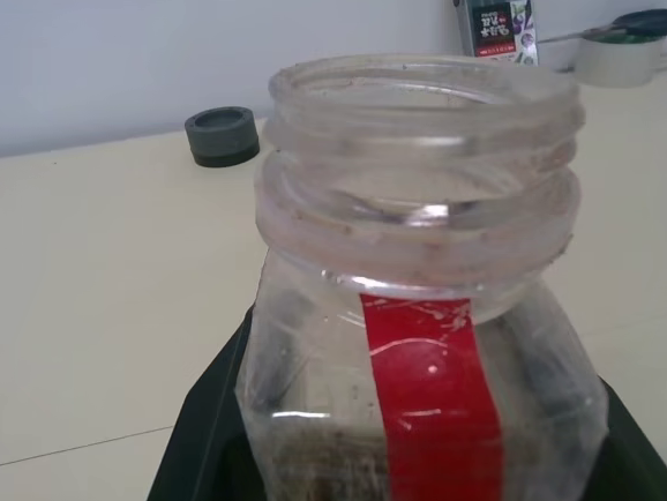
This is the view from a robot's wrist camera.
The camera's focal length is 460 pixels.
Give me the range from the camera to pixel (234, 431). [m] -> around 0.063 meters
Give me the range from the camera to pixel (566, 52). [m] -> around 0.516 meters
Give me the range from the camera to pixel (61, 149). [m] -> around 0.483 meters
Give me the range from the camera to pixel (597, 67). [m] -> around 0.483 meters
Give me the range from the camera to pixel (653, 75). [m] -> around 0.500 meters
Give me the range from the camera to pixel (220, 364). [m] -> around 0.074 meters
